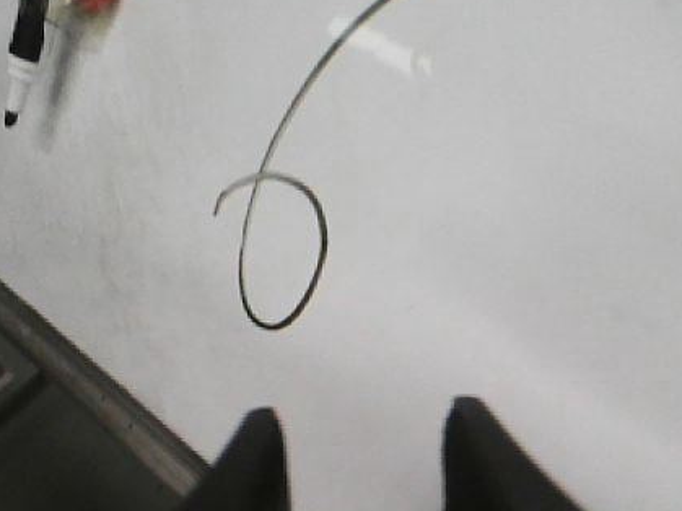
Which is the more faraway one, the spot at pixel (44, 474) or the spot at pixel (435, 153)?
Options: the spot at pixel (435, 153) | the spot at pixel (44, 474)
the spot at pixel (44, 474)
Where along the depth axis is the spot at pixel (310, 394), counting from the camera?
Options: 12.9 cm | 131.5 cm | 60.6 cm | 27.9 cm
27.9 cm
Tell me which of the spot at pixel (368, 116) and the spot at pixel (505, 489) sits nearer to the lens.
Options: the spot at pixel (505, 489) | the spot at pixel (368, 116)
the spot at pixel (505, 489)
